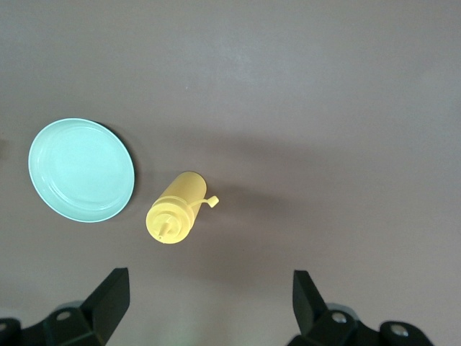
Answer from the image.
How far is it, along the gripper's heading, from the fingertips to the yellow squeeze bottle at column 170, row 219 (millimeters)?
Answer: That'd be 207 millimeters.
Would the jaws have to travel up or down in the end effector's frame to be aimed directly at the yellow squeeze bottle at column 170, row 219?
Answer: Move down.
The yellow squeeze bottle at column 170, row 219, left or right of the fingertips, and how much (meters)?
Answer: Estimate: 0.070 meters left.
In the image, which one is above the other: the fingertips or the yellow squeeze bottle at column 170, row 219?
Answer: In the image, the yellow squeeze bottle at column 170, row 219 is above the fingertips.
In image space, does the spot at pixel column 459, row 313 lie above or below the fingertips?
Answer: In the picture, the spot at pixel column 459, row 313 is below the fingertips.
